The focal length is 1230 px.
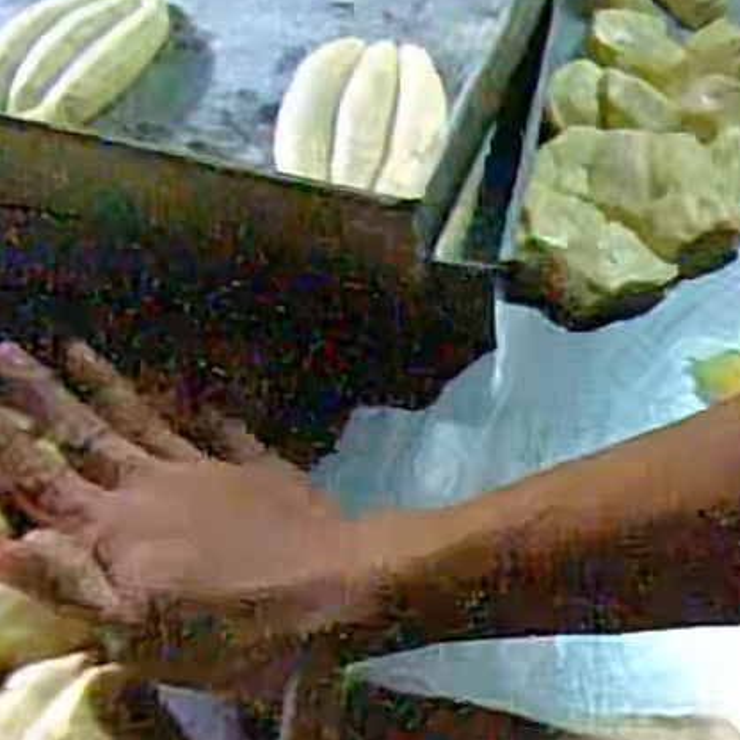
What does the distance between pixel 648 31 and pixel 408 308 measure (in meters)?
0.26

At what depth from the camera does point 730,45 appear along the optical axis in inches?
27.20

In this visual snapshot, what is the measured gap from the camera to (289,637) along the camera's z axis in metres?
0.45

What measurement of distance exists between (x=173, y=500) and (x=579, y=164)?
0.922 feet

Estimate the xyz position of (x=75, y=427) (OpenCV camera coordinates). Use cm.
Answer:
(-11.5, 2.2, 51.6)

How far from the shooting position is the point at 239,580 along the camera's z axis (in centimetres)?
44.8

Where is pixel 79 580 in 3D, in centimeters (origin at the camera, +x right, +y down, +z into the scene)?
(-10.3, 7.5, 47.3)

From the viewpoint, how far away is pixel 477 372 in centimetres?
58.6

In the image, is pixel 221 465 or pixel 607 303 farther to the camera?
pixel 607 303

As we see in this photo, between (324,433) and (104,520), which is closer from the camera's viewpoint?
(104,520)

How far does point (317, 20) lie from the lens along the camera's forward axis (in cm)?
67.2

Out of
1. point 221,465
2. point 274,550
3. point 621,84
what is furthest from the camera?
point 621,84

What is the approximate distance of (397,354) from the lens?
0.58 metres

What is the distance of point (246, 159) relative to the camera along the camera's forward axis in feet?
1.98

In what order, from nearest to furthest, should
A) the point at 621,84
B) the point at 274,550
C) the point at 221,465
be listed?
the point at 274,550 < the point at 221,465 < the point at 621,84

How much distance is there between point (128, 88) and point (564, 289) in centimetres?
23.7

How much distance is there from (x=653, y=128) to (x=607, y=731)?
323mm

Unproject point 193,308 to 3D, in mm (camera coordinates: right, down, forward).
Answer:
(-78, -28, 566)

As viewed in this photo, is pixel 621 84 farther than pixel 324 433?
Yes

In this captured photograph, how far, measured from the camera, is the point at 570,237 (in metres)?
0.61

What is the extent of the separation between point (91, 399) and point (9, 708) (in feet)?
0.39

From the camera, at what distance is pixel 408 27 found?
66.0cm

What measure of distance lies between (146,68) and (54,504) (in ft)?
0.78
